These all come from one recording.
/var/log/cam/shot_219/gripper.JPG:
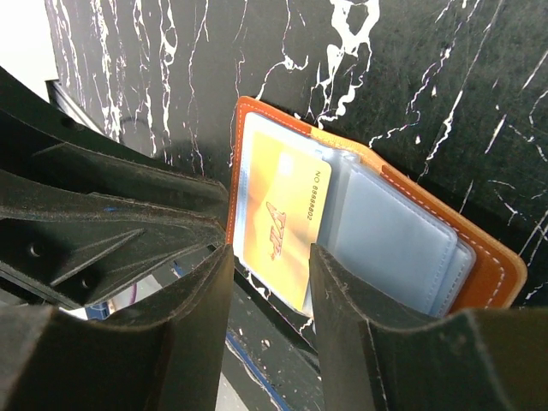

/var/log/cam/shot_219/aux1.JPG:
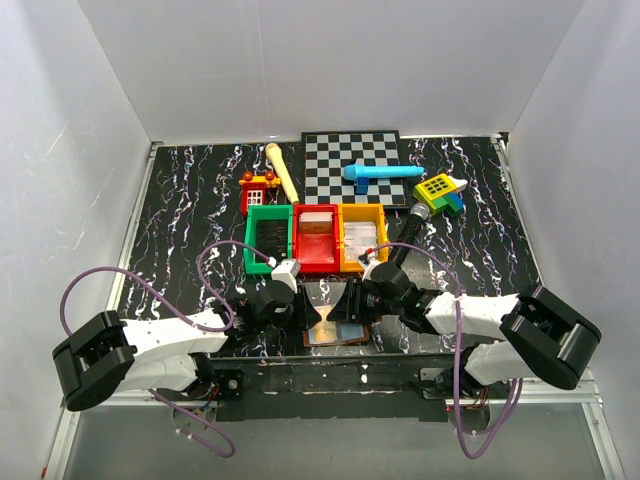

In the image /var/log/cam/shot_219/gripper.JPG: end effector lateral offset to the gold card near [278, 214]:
Right by 4 mm
